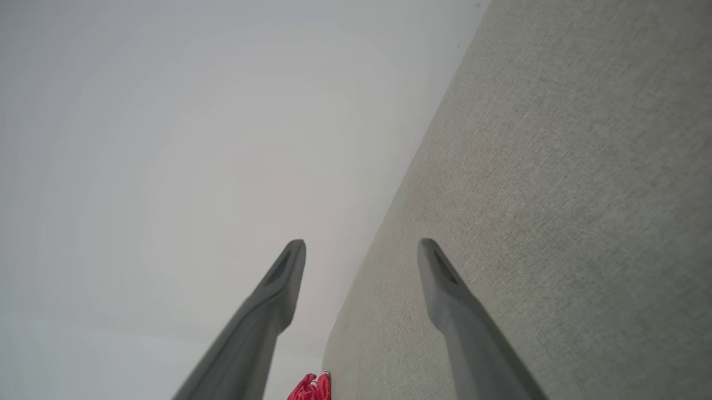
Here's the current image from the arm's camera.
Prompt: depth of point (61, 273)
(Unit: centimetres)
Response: 80cm.

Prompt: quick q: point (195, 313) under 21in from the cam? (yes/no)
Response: no

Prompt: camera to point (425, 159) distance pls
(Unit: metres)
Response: Somewhere near 0.36m.

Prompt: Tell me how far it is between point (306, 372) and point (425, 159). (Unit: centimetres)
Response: About 103cm.

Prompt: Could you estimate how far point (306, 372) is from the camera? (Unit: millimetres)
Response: The camera is 1048mm from point (306, 372).

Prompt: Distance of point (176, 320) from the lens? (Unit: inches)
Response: I'd say 36in.

